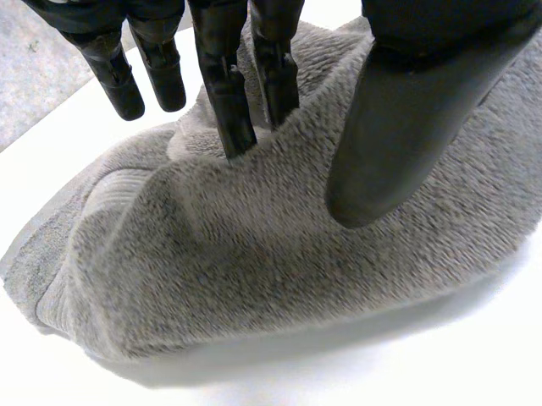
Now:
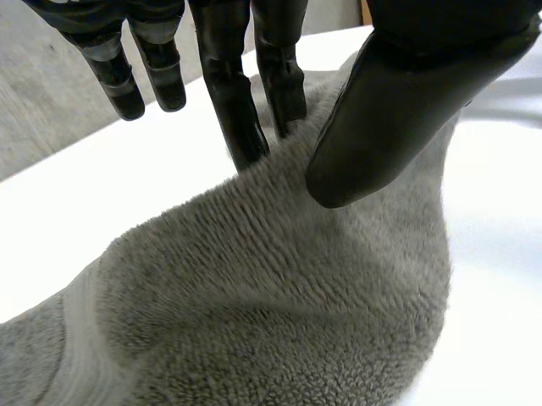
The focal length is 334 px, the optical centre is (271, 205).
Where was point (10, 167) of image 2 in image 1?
out of view
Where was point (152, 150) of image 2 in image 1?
[15, 216]
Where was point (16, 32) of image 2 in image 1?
out of view
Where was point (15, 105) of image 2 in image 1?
out of view
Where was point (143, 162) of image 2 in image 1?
[6, 235]
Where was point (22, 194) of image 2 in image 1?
out of view
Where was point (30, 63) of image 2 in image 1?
out of view
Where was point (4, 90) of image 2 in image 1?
out of view
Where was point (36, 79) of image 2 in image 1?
out of view
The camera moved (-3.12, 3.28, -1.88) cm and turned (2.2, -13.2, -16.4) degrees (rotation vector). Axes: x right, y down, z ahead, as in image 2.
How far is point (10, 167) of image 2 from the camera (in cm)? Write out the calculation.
In image 1: out of view, so can't triangulate
Estimated depth: about 54.9 cm
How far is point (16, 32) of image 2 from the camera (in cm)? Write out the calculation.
In image 1: out of view, so can't triangulate
Estimated depth: about 52.6 cm
